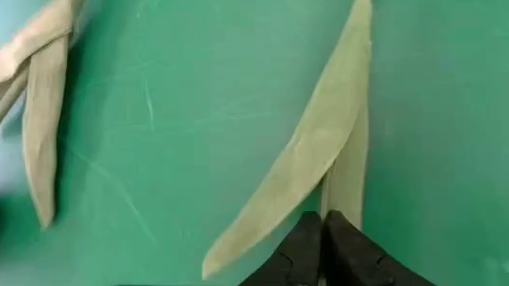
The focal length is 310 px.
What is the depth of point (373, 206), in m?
0.118
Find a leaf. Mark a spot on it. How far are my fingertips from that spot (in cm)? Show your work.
Where the fingertips would meet: pixel (317, 226), depth: about 11.0 cm
Leaf: pixel (48, 61), depth: about 13.4 cm
Ahead = object depth - fingertip depth = 13.4 - 11.0 = 2.4 cm
Right of the fingertips: about -11.5 cm
Down from the fingertips: about -6.7 cm
Distance = sqrt(ahead^2 + right^2 + down^2) = sqrt(2.4^2 + (-11.5)^2 + (-6.7)^2) = 13.5 cm
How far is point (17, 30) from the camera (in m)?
0.145
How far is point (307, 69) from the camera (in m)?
0.123
